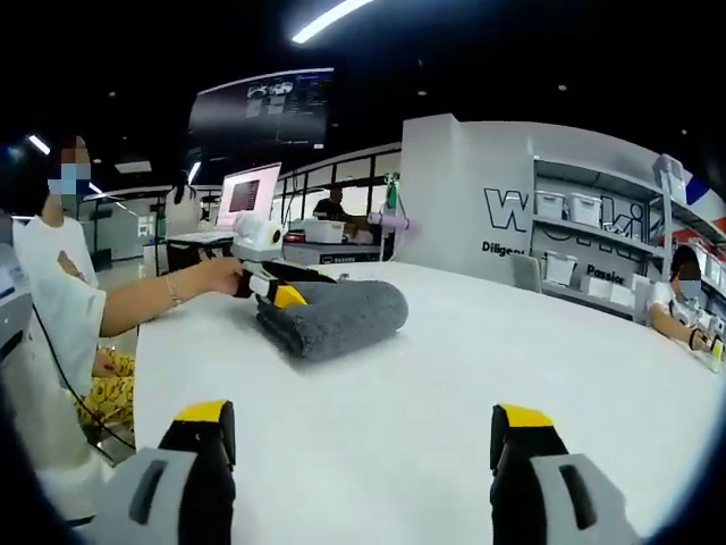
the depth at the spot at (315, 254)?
239.7cm

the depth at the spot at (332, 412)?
18.9cm

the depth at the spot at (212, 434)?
6.7cm

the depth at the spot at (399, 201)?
261.2cm

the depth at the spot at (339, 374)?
25.1cm

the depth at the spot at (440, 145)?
241.6cm

